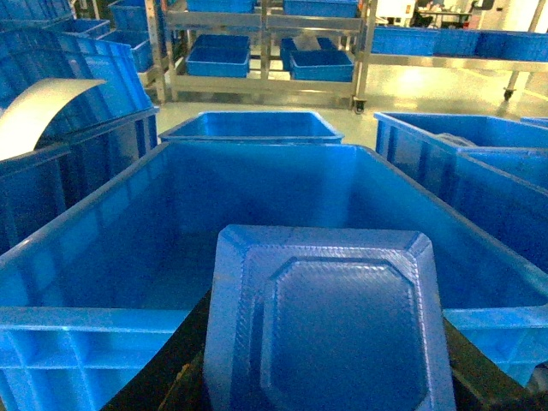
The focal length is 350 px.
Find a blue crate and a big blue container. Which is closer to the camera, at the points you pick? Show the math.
Blue crate: pixel (219, 126), depth ≈ 95.8 cm
Big blue container: pixel (82, 267), depth ≈ 26.6 cm
Comparison: 26.6 < 95.8
Answer: big blue container
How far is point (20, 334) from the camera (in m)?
0.155
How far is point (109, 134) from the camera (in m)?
0.659
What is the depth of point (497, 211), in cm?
42.8
